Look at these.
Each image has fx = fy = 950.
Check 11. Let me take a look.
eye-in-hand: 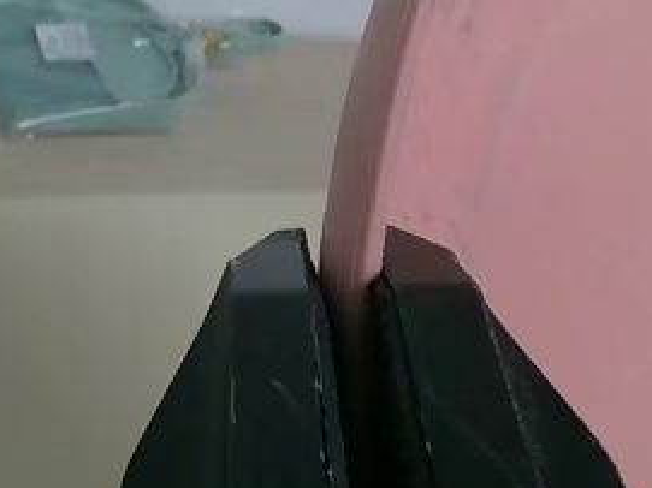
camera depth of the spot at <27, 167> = 452 millimeters.
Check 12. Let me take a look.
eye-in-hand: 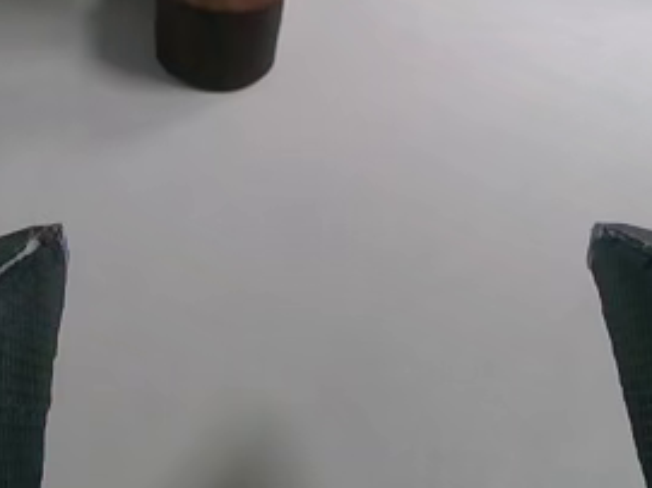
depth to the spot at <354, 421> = 136 millimeters.
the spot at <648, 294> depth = 95 millimeters.
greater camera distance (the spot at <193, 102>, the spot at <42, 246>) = The spot at <193, 102>.
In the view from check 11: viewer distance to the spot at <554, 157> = 140 millimeters.
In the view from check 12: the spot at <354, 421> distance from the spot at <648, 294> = 53 millimeters.
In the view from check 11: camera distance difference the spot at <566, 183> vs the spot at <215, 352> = 68 millimeters.
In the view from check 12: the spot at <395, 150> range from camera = 169 millimeters.
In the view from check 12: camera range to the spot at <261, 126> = 168 millimeters.
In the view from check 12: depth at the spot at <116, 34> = 177 millimeters.
